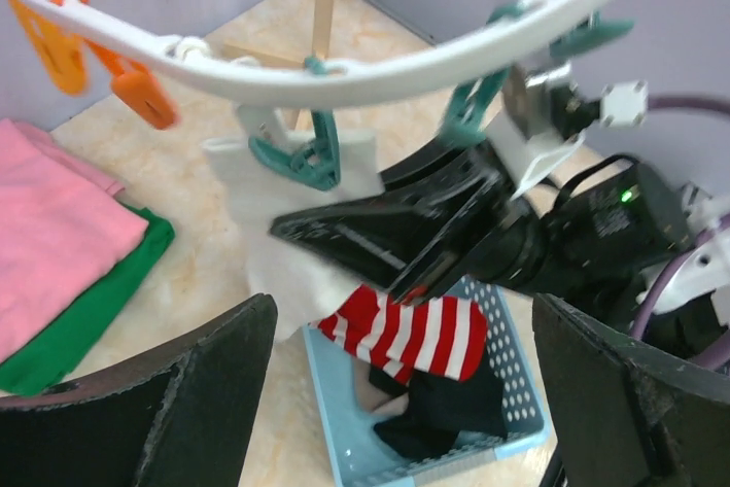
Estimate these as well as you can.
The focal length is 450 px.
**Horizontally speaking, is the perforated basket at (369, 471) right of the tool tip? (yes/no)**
no

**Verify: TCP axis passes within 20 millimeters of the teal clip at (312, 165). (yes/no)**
no

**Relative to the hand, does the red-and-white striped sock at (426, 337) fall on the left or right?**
In the photo, the red-and-white striped sock at (426, 337) is found to the right of the gripper.

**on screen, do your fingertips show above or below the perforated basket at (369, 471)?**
In the 2D image, the fingertips are above the perforated basket at (369, 471).

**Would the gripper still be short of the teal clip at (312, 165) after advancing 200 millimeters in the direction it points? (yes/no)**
no

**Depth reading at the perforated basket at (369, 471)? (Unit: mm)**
The distance between the lens and the perforated basket at (369, 471) is 444 millimeters.

